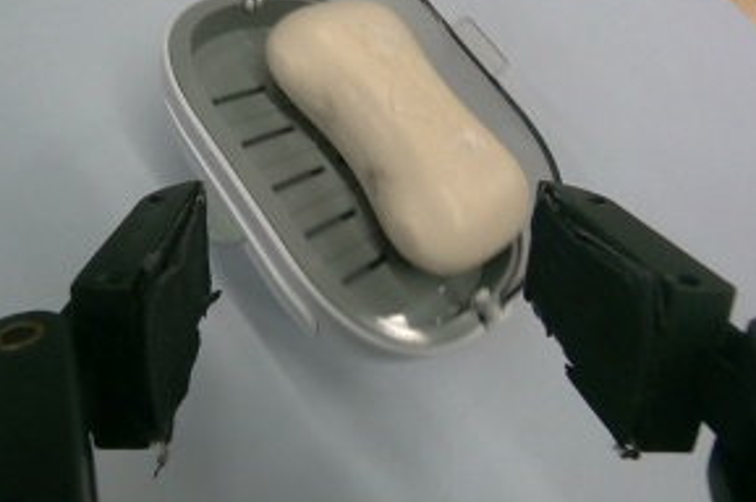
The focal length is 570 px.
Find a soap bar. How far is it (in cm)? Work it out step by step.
Pixel: (435, 168)
Endpoints: (314, 5), (491, 255)
Apparent span = sqrt((491 - 314)**2 + (255 - 5)**2) = 306 px
Real span ~ 9.1 cm
Depth = focal length * real span / apparent span = 570 * 9.1 / 306 = 17.0 cm
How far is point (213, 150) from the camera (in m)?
0.159
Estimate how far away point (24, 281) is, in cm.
19.5
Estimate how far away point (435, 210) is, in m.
0.154
